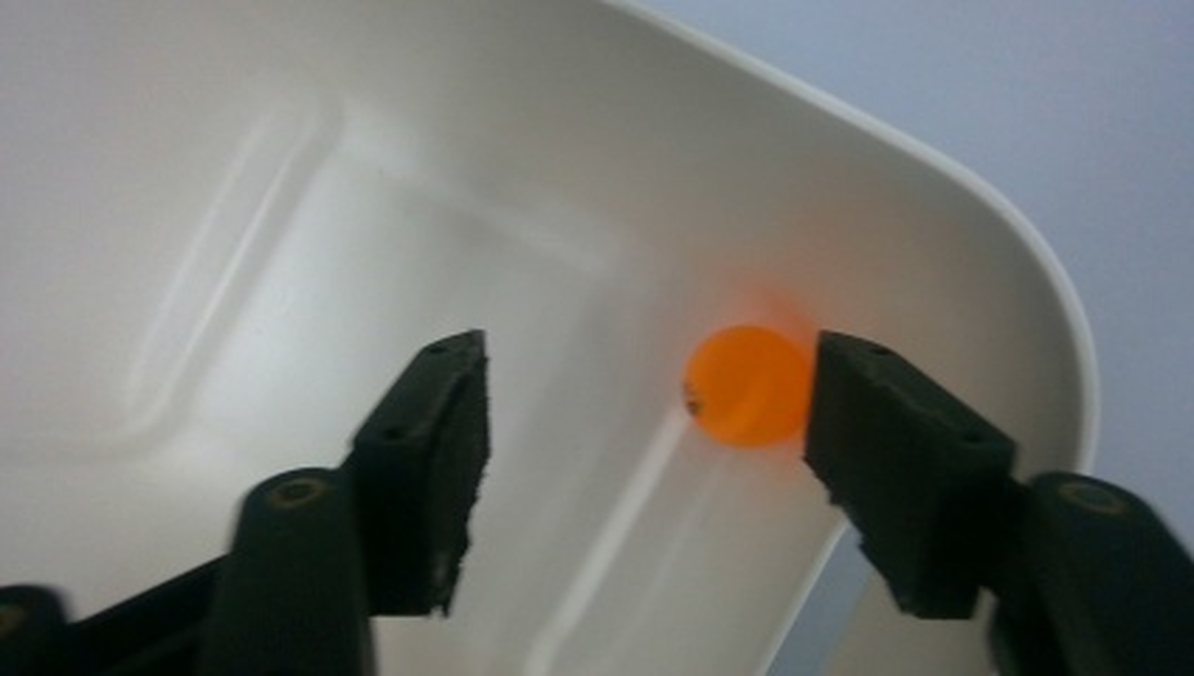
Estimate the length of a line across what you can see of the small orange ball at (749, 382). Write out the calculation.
Real span ≈ 4.1 cm
Endpoints: (749, 325), (749, 446)
Apparent span = 446 − 325 = 121 px
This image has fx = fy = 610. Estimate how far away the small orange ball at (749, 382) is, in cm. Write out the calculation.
Distance from the camera = focal length × real span ÷ apparent span = 610 × 4.1 ÷ 121 = 20.7 cm
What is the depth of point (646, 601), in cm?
23.7
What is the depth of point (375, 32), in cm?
23.9
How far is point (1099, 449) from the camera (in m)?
0.222
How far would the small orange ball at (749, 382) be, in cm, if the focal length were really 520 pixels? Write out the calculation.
Distance from the camera = focal length × real span ÷ apparent span = 520 × 4.1 ÷ 121 = 17.6 cm
